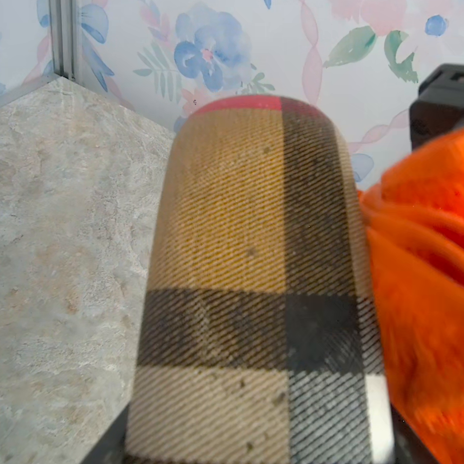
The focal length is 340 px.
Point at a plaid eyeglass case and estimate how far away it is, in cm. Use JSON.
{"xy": [260, 412], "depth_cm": 7.0}
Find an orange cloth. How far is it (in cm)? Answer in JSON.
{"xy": [450, 212], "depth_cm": 7.9}
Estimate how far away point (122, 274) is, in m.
0.428
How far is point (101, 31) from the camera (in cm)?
65.3
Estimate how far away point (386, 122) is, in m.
0.613
